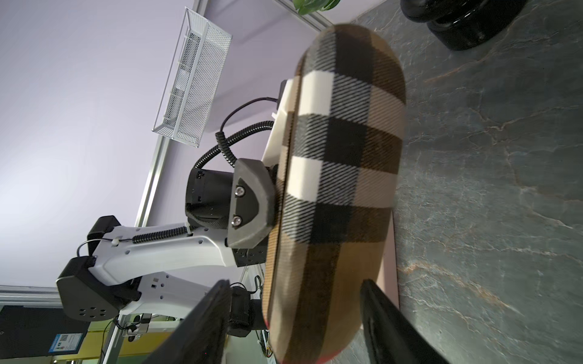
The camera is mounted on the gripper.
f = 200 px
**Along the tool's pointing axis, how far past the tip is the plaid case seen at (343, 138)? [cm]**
1.2 cm

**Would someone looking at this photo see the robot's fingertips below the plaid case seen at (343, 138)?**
yes

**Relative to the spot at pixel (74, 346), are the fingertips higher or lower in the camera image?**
higher

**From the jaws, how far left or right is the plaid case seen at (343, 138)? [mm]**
right 19 mm

